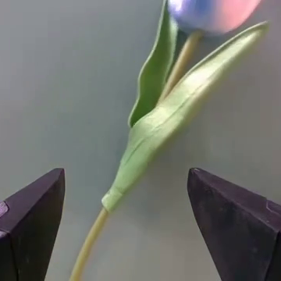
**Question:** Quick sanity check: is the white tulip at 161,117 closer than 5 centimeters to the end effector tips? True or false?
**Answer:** True

